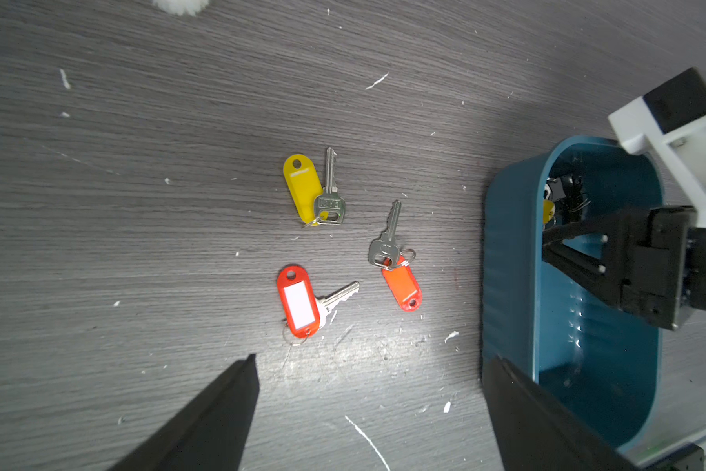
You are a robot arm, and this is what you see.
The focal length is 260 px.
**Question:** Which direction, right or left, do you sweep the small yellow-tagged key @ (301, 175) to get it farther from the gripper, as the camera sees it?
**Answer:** Left.

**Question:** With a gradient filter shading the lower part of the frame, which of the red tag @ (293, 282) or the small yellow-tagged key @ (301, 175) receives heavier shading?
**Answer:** The red tag.

